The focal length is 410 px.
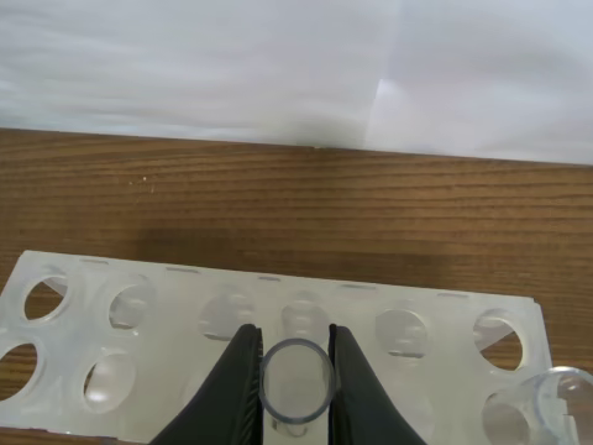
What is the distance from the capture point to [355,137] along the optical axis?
277mm

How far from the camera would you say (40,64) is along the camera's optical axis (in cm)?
25.2

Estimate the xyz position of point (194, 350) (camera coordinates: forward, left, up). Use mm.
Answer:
(129, 33, -41)

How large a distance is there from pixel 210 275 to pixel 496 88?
19.9cm

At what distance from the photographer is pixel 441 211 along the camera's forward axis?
0.26m

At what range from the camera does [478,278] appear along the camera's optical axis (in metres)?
0.24

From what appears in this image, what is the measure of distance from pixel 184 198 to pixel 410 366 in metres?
0.19

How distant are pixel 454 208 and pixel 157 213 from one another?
19.3 cm

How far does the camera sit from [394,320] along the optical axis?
130mm

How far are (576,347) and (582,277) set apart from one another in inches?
1.77

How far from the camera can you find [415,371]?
0.12m

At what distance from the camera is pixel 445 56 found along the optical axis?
0.727ft

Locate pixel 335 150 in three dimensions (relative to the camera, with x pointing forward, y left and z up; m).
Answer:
(0.288, -0.028, 0.051)

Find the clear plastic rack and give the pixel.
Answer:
(250, 300)

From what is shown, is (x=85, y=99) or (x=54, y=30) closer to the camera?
(x=54, y=30)

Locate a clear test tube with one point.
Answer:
[297, 382]

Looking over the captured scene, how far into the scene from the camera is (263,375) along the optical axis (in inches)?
3.16

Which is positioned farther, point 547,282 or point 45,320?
point 547,282
